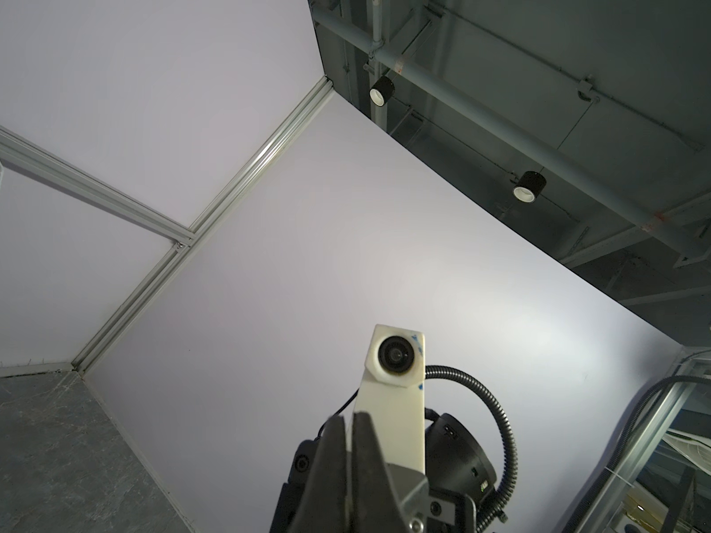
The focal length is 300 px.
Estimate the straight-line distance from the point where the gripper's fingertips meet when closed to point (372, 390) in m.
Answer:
0.088

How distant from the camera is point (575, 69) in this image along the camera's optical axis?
87.39 inches

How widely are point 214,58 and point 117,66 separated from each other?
16.8 cm

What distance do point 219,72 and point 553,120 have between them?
2.892 meters

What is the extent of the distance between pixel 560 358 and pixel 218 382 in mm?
784

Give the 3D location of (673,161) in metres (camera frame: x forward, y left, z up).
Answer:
(2.221, -2.254, 0.698)

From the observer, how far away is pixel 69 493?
0.483 meters

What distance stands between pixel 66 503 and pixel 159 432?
0.213 metres

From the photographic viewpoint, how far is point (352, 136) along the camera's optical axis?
81.2cm

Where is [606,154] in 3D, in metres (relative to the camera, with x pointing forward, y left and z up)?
(2.482, -2.002, 0.843)

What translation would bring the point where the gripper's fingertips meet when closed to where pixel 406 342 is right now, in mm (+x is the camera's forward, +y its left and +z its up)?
(90, -36, 7)

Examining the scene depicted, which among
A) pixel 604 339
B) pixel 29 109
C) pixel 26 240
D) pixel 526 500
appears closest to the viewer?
pixel 29 109

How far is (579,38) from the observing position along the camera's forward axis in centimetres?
207.3

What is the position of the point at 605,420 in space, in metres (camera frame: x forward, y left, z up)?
(0.656, -0.523, -0.302)

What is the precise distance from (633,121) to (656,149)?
0.260 metres

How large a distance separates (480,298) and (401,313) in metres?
0.186

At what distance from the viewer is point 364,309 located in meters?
0.729

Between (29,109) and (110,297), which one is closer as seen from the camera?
(29,109)

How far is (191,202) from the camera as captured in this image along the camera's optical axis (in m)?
0.711

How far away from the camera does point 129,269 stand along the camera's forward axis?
69.0 cm

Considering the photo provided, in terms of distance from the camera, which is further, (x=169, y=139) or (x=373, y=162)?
(x=373, y=162)

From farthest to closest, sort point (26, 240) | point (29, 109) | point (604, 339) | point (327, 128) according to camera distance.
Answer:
point (327, 128) → point (604, 339) → point (26, 240) → point (29, 109)

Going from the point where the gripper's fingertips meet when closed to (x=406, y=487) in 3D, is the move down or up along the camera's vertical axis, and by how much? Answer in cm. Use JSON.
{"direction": "down", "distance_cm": 4.2}

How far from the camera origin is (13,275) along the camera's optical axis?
494mm

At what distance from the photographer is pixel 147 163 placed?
55.5 cm

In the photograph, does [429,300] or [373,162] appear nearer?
[429,300]

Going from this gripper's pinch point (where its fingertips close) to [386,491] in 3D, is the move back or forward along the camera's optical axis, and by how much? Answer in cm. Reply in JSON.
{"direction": "back", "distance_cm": 2.9}
